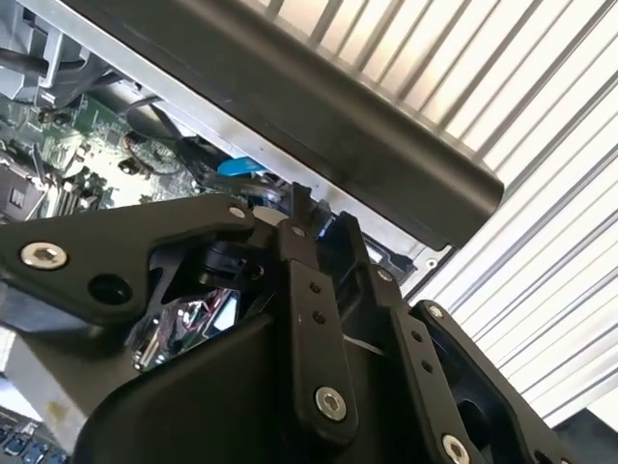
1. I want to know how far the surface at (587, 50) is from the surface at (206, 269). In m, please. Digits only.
0.31
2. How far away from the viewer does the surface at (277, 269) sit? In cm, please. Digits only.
11
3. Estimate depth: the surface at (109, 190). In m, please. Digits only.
0.37
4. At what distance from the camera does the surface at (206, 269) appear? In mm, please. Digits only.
106
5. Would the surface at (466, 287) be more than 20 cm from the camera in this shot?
Yep.
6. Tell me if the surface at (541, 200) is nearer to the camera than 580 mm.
Yep.
